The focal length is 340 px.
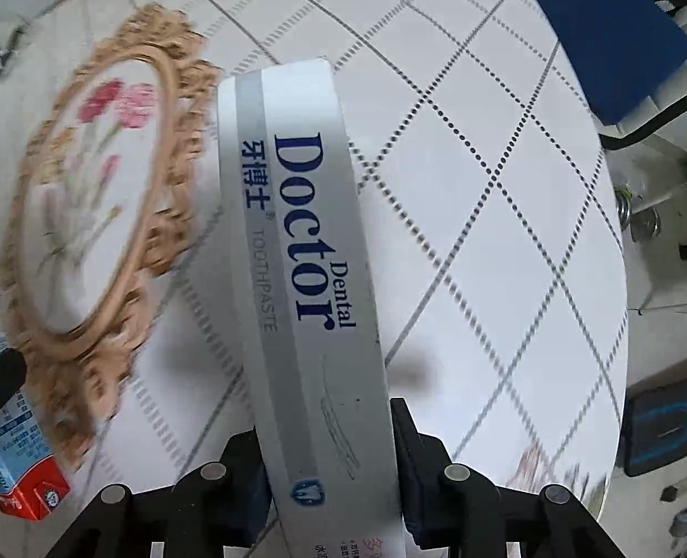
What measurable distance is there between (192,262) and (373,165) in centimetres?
10.8

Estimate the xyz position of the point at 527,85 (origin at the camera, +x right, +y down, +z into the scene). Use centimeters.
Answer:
(12.3, -13.4, 18.1)

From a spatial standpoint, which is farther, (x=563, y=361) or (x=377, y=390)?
(x=563, y=361)

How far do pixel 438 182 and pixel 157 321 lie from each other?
0.17 m

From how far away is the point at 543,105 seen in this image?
0.584 feet

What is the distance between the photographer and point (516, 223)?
0.550ft

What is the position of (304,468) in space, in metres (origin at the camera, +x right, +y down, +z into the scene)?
(-0.009, 0.045, 0.072)

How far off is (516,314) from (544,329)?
2.0cm

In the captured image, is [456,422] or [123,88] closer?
[456,422]

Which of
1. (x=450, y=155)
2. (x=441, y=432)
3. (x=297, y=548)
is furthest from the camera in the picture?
(x=450, y=155)

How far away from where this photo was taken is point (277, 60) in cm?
18.7

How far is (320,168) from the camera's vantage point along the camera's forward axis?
77 millimetres

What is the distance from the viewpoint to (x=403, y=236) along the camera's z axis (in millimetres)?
168

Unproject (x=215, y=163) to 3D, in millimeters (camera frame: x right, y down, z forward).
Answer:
(-71, -67, 177)

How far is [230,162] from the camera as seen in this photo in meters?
0.08

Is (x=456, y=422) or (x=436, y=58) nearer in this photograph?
(x=456, y=422)

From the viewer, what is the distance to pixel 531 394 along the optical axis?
154mm

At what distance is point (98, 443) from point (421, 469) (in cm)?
20.1

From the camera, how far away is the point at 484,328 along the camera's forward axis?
0.16 meters

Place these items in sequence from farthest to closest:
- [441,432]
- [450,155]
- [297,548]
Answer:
[450,155]
[441,432]
[297,548]

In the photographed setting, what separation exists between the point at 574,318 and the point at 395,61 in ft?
0.61

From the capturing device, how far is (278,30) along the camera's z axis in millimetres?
193

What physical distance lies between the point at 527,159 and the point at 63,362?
318mm
